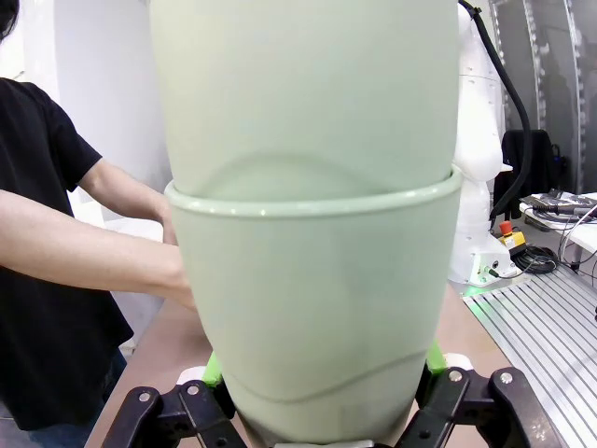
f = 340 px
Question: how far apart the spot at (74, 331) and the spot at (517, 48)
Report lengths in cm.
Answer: Approximately 439 cm.

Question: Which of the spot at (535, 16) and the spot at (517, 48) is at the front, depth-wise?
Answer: The spot at (535, 16) is nearer.

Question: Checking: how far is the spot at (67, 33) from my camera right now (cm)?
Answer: I'd say 134 cm.

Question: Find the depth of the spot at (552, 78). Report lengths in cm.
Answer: Its depth is about 253 cm.

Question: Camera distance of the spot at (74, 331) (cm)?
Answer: Roughly 49 cm.

